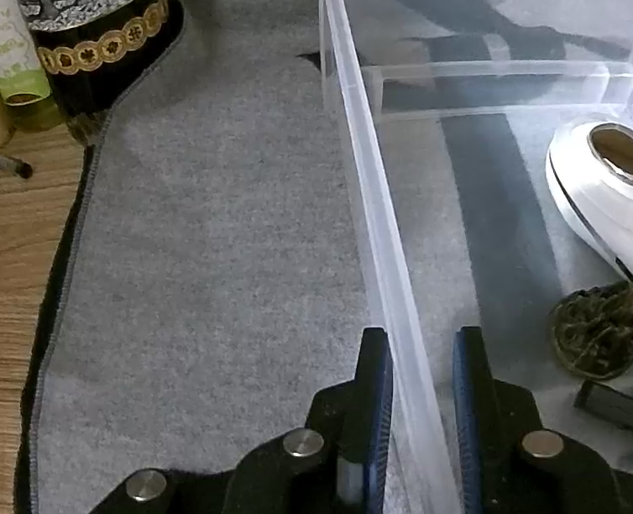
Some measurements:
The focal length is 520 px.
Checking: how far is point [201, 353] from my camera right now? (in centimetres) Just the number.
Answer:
17.4
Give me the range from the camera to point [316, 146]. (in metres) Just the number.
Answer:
0.220
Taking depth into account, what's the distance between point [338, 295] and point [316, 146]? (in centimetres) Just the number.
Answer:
7.2
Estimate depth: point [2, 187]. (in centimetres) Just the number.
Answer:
24.1
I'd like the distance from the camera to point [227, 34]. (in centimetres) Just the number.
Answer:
25.2
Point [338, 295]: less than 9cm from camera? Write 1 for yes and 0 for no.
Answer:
0
